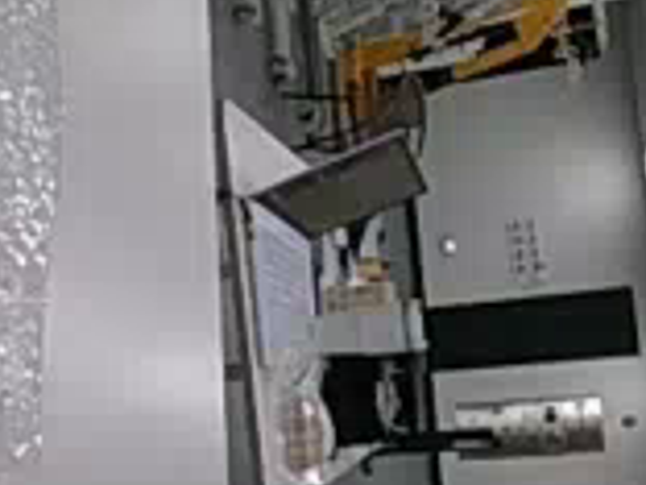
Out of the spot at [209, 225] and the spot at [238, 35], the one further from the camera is the spot at [238, 35].
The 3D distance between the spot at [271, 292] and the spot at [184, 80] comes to 0.6 m.
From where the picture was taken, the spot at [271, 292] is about 1.3 m away.
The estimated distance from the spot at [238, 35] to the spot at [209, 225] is 3.6 m.
